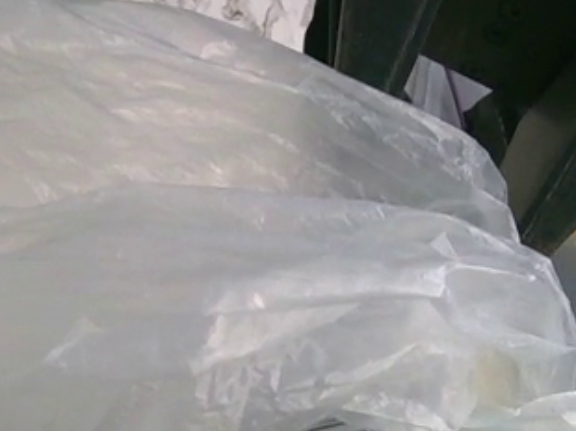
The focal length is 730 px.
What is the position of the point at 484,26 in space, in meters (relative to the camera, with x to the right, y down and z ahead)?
(0.035, -0.034, 0.133)

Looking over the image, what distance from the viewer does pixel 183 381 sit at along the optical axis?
75mm

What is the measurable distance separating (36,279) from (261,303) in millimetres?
24

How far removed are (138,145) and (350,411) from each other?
0.04 m

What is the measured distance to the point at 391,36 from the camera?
0.12 m

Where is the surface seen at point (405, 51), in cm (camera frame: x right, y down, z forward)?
(1.9, -2.7, 12.2)

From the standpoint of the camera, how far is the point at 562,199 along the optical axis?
126 mm

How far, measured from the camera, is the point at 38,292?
0.08 metres

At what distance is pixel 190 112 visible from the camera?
94 mm

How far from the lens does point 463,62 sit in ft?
0.46

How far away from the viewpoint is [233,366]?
0.08 meters

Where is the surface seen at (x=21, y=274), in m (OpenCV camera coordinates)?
(-0.028, 0.006, 0.078)

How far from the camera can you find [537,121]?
0.14 meters

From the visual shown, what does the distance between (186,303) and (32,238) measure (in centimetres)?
1.8

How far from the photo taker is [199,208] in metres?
0.09
